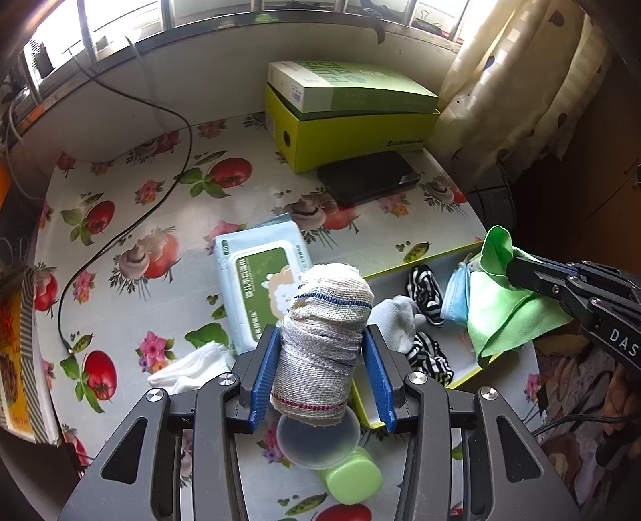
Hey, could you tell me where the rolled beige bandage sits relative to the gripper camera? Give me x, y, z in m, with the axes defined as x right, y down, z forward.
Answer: (0.003, 0.023, 0.107)
